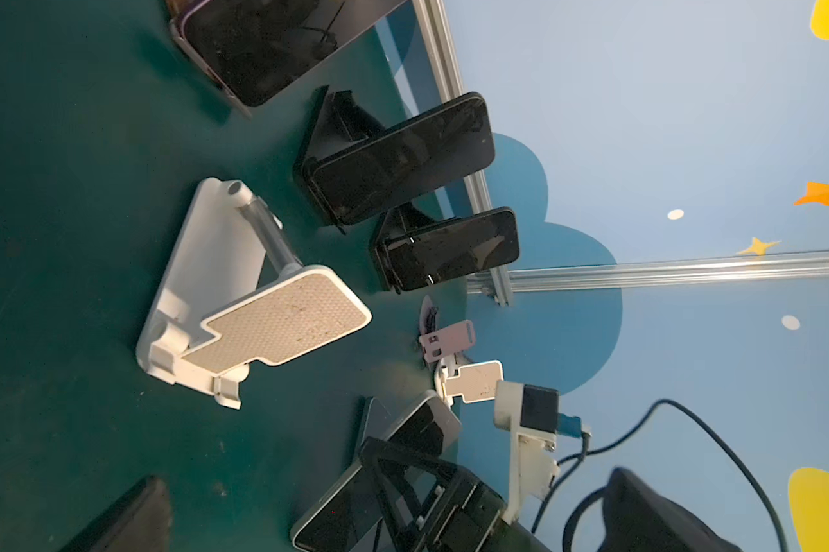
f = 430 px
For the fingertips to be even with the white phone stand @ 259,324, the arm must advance 105 millimetres.
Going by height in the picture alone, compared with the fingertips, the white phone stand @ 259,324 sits higher.
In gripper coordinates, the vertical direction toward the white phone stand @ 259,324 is down.
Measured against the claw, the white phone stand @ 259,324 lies left.
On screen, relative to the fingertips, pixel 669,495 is lower.
